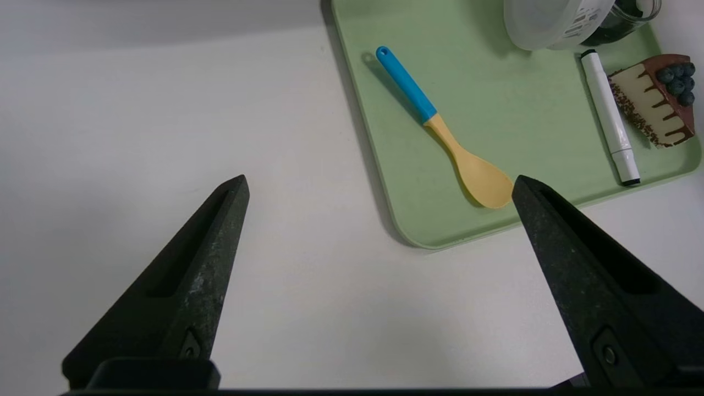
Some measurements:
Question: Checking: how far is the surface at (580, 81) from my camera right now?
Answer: Around 386 mm

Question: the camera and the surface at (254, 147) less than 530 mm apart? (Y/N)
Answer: Y

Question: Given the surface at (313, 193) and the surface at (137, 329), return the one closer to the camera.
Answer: The surface at (137, 329)

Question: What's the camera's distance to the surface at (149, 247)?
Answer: Around 262 mm

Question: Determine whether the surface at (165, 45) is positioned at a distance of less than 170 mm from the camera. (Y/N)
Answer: N

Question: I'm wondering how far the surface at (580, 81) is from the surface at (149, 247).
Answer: Around 452 mm

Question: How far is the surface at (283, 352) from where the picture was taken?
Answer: Around 268 mm

